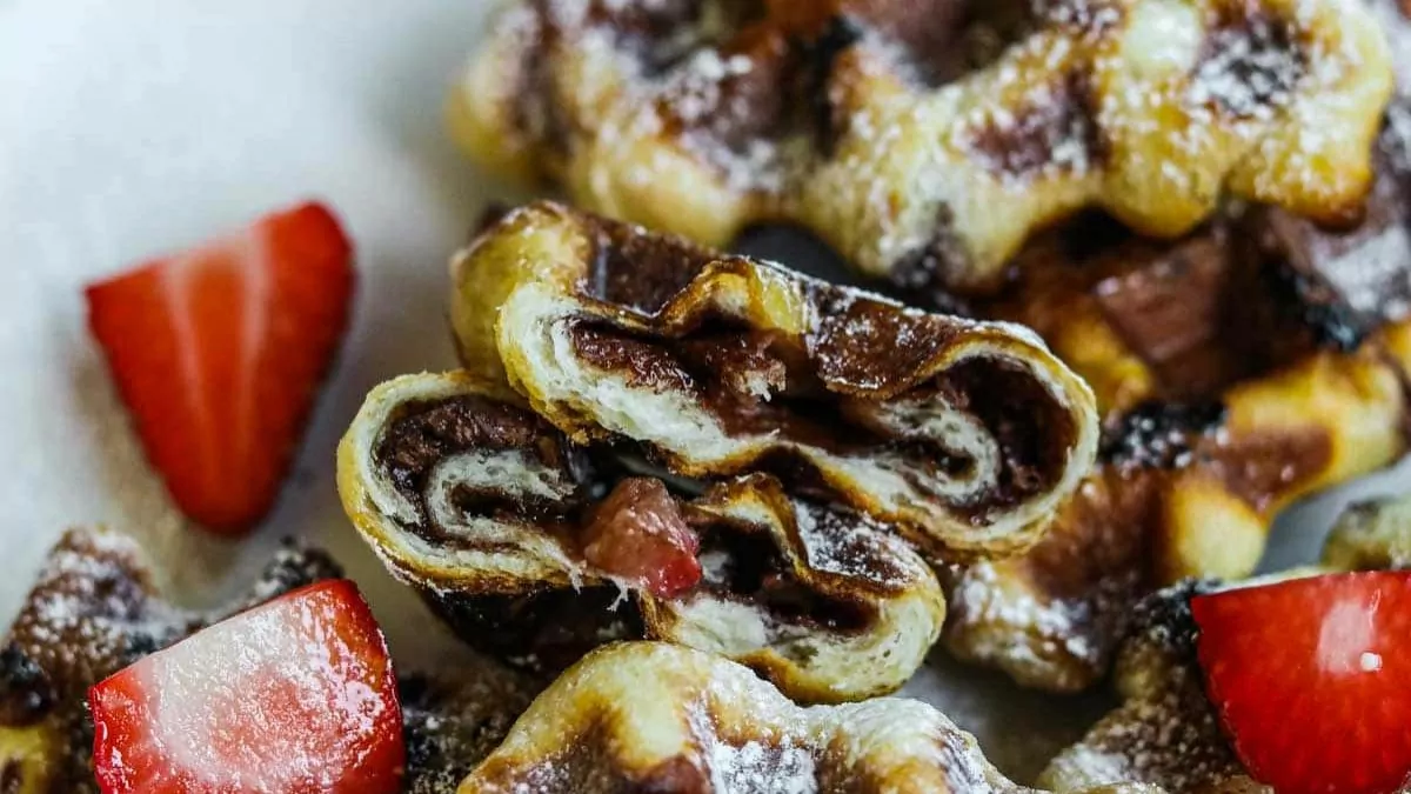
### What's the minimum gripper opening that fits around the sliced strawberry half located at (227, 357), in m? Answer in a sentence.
To grasp the sliced strawberry half located at (227, 357), the gripper must open about 0.030 metres.

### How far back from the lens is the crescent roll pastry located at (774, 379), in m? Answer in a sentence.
Seen from the camera, the crescent roll pastry located at (774, 379) lies at a depth of 0.216 metres.

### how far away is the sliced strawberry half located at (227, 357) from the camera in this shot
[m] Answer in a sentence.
The camera's distance to the sliced strawberry half located at (227, 357) comes out to 0.273 metres.

